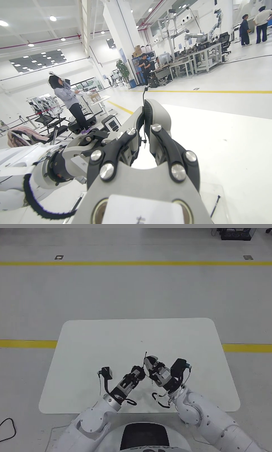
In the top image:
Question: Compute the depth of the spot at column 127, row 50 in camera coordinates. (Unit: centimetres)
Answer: about 474.5 centimetres

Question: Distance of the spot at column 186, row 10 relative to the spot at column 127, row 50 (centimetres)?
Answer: about 312.3 centimetres

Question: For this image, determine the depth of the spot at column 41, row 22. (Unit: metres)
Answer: about 4.322 metres

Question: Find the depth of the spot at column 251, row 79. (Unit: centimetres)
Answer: about 199.6 centimetres

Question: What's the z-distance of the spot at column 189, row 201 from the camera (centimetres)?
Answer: about 4.8 centimetres

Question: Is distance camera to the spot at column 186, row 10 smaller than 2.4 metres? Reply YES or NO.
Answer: NO

